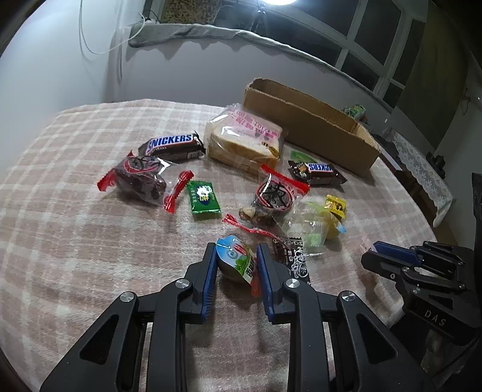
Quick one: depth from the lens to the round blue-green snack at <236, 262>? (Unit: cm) ~10.5 cm
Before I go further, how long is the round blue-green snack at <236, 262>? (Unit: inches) ~1.2 in
